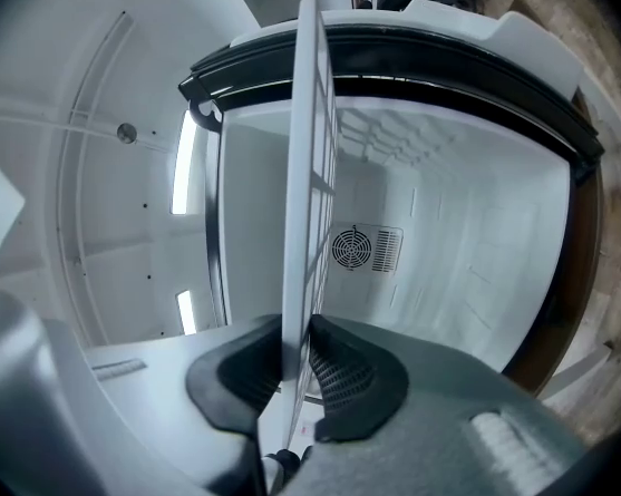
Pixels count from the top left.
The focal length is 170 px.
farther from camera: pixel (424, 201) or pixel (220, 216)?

pixel (424, 201)

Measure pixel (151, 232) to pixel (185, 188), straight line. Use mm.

1033

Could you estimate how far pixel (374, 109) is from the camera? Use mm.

109

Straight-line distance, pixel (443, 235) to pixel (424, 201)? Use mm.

84

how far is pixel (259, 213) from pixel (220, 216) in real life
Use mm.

64

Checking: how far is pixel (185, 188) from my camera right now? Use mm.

1489

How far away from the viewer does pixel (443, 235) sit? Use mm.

300

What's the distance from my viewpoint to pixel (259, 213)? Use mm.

223

